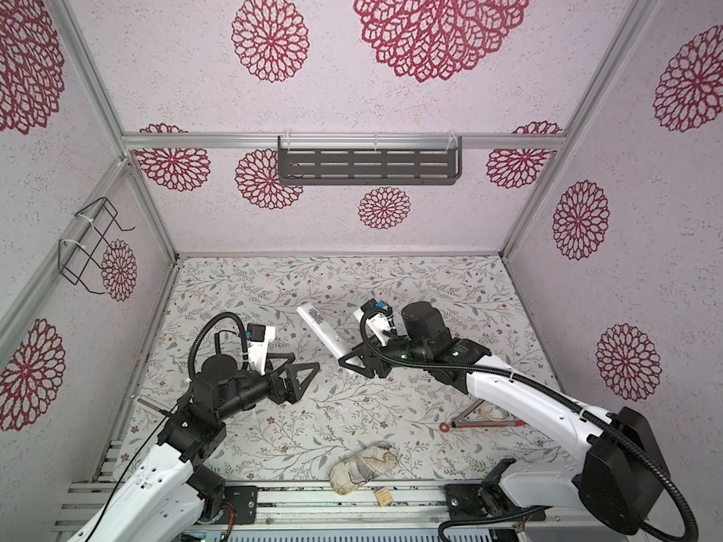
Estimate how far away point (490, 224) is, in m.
1.200
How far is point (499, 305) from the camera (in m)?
1.101
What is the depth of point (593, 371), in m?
0.886
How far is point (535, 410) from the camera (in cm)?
48.5
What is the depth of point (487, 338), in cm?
102.3
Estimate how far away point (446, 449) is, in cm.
83.1
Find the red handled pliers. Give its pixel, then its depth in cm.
(460, 421), 85.5 cm
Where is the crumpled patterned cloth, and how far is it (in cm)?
(372, 461), 77.8 cm
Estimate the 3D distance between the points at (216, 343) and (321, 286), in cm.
52.3
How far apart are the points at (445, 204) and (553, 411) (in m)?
0.798
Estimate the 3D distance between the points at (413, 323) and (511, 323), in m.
0.596
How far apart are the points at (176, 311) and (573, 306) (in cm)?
114.4
